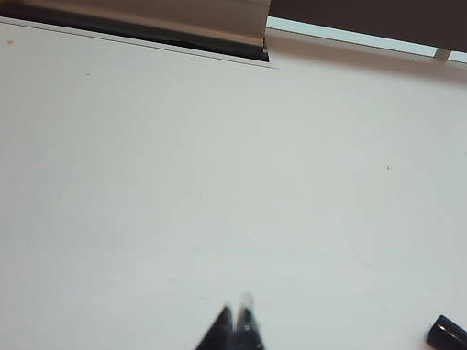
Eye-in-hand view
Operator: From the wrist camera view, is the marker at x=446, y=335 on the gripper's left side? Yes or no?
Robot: No.
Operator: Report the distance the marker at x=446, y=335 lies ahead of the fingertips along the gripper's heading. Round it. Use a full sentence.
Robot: The marker at x=446, y=335 lies ahead of the gripper tips, along the gripper axis, by 10 cm.
